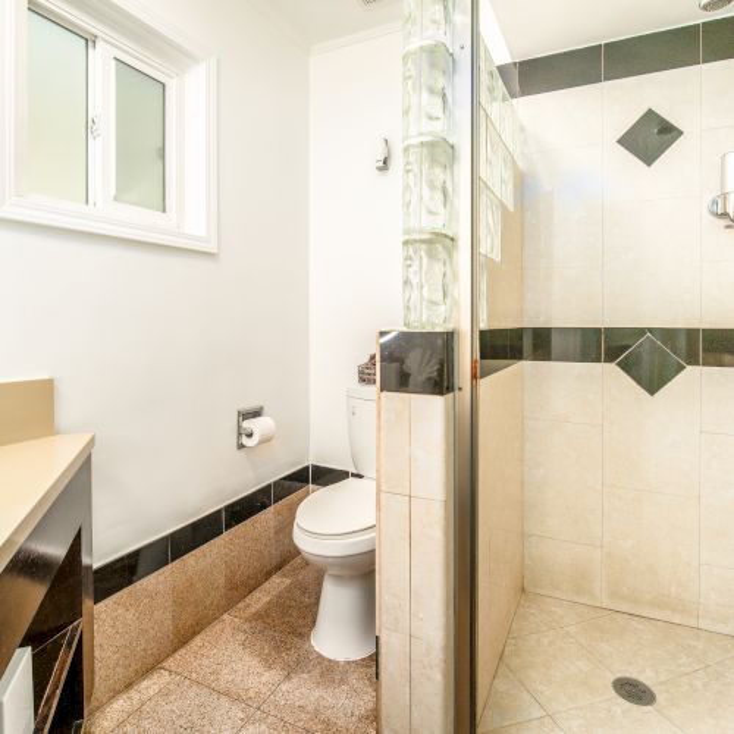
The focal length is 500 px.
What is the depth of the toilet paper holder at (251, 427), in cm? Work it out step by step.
Endpoints: (252, 406), (252, 447)
Real size ≈ 16.5 cm
Apparent size = 447 − 406 = 41 px
Distance = focal length × real size / apparent size = 500 × 16.5 / 41 = 201.2 cm
